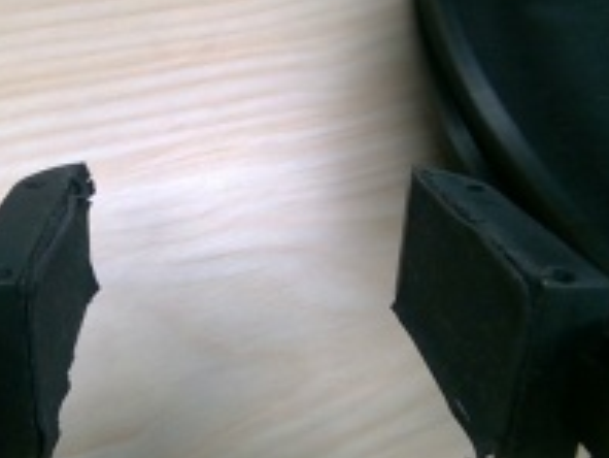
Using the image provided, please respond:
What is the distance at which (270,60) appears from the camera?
6.84 inches

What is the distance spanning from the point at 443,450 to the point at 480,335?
0.191ft

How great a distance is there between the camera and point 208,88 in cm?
16.5

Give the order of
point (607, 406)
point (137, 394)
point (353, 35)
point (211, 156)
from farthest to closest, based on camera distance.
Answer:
point (353, 35) > point (211, 156) > point (137, 394) > point (607, 406)

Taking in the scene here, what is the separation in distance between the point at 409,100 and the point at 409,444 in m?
0.085

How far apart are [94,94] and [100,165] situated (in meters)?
0.021

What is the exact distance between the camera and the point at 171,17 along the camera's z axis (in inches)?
6.83

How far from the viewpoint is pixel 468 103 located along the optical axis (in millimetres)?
120

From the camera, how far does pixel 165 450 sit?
4.89 inches

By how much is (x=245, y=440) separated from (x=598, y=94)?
119 mm

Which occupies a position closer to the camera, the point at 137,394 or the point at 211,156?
the point at 137,394

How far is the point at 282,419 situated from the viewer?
13.2cm

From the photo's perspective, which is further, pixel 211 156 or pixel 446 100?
pixel 211 156

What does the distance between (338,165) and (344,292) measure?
0.032m

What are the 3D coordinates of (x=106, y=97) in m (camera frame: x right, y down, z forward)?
(-0.048, -0.032, 0.157)

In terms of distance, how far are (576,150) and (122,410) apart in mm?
113

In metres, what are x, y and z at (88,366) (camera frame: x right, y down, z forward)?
(-0.042, 0.027, 0.128)

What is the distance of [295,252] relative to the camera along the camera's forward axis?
0.150 m

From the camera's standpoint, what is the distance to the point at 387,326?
146 millimetres

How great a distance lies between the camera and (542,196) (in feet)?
0.360

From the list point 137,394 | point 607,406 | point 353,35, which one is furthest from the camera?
point 353,35

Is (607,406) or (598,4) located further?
(598,4)

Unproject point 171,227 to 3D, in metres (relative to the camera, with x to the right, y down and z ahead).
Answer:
(-0.029, 0.000, 0.145)
